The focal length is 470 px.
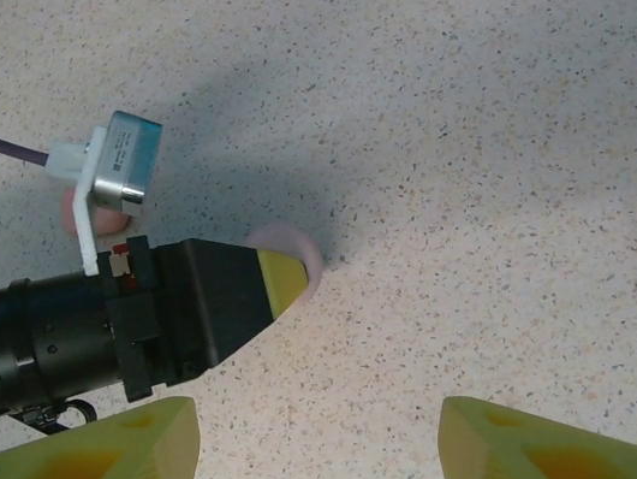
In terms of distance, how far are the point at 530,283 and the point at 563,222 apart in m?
0.04

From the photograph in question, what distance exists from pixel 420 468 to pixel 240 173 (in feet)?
0.74

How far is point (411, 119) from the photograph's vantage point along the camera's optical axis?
0.31 meters

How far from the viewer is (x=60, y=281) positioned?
0.677 ft

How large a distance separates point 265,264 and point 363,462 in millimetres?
137

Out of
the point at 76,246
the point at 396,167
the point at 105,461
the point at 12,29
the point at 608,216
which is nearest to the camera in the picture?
the point at 105,461

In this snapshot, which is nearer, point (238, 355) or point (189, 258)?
point (189, 258)

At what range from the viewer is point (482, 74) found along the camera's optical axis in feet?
0.99

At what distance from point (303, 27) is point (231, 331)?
9.83 inches

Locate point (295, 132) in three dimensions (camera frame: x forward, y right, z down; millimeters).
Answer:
(336, -17, -76)

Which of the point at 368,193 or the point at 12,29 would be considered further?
the point at 12,29

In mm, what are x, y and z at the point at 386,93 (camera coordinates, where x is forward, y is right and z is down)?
(321, 46, -99)

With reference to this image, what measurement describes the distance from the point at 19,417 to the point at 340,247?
0.635 ft

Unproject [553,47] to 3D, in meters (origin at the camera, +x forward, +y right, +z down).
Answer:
(0.292, 0.145, -0.119)

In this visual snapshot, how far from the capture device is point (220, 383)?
311 mm

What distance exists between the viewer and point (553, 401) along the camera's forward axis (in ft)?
0.82

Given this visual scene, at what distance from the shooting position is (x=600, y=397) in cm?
24.3

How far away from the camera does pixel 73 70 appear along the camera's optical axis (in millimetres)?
424

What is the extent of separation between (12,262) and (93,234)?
24.1 cm

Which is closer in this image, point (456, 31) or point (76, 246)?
point (456, 31)

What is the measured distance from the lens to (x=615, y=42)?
28.1 centimetres

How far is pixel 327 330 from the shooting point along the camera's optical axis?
0.972 ft

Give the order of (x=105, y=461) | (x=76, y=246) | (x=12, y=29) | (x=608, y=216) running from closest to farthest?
(x=105, y=461), (x=608, y=216), (x=76, y=246), (x=12, y=29)
